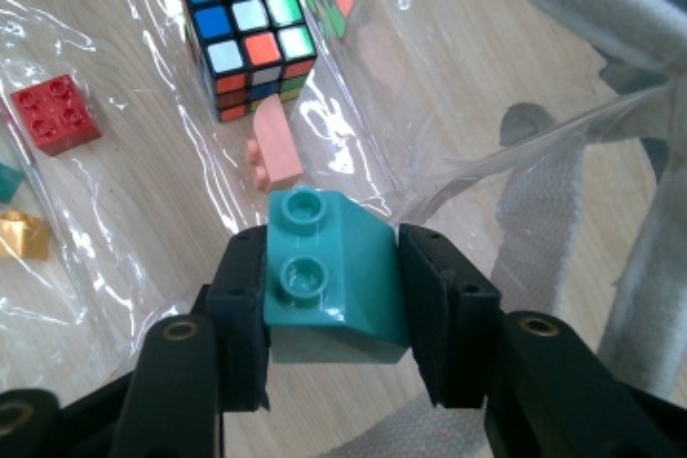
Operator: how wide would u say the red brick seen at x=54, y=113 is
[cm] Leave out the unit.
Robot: 3.1
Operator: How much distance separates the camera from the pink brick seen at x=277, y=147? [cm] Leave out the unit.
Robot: 22.8
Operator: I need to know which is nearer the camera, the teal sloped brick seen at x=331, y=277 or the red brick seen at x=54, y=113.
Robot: teal sloped brick
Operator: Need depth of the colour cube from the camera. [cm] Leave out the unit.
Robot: 20.4
